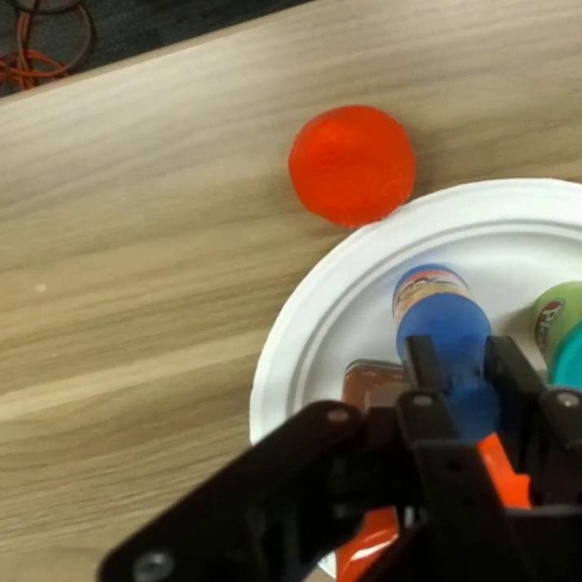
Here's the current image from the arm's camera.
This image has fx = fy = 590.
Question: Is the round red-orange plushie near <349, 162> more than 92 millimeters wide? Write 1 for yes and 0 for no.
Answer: 0

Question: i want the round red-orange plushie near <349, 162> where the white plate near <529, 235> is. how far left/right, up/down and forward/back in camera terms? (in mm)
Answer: right: 74 millimeters, then down: 19 millimeters, then forward: 48 millimeters

